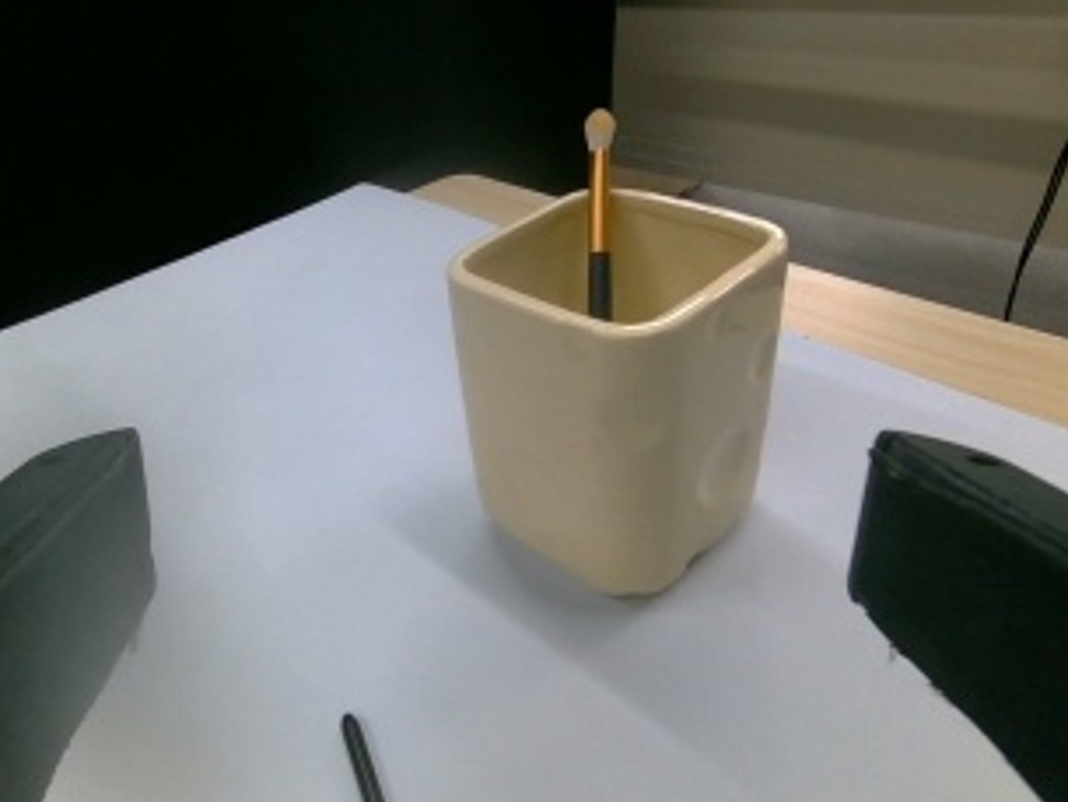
the cream square cup at (614, 408) physical width	9.7 cm
the cream square cup at (614, 408) observed depth	20.5 cm
sensor-to-orange-handled brush at (597, 204) distance	26.2 cm
